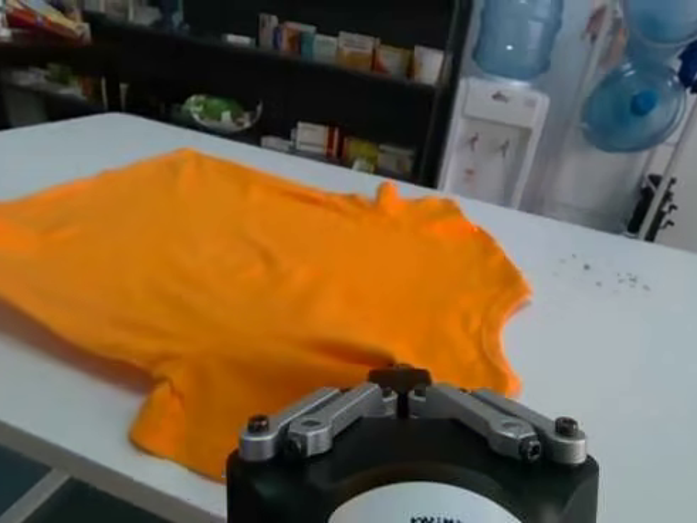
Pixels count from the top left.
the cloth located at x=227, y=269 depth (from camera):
0.462 m
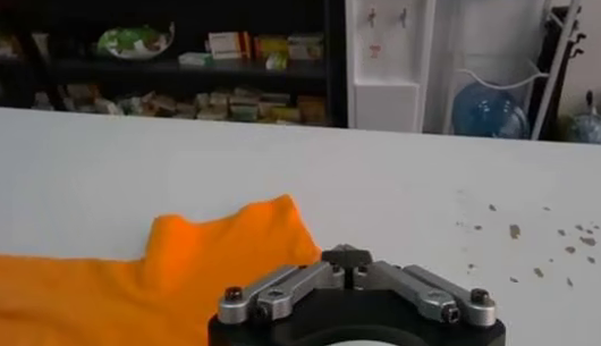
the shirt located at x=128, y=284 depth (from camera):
0.309 m
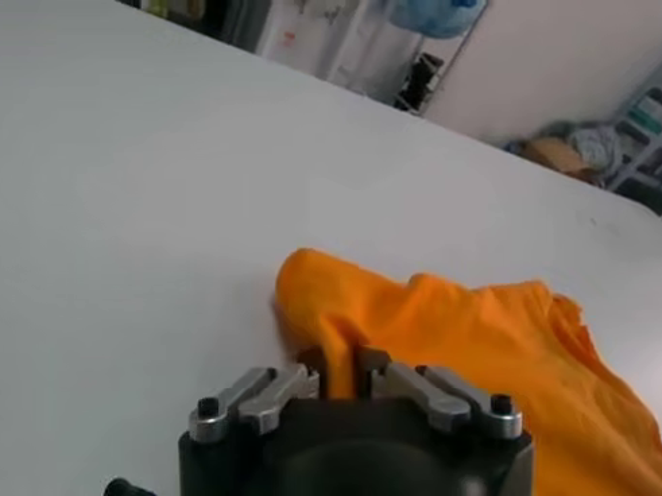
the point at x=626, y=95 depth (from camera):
2.368 m
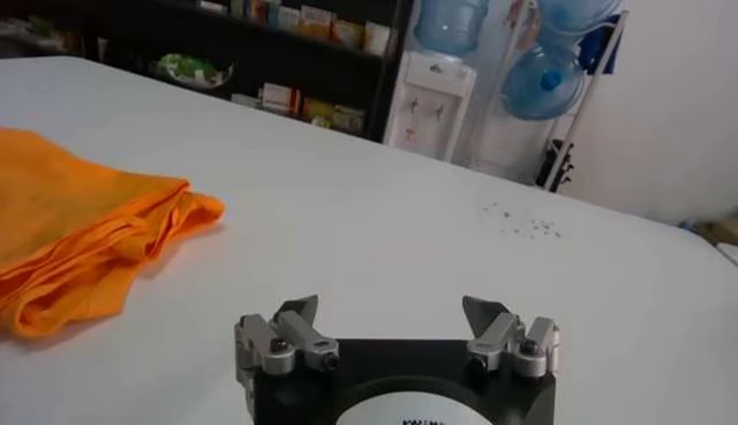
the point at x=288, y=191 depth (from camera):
0.457 m
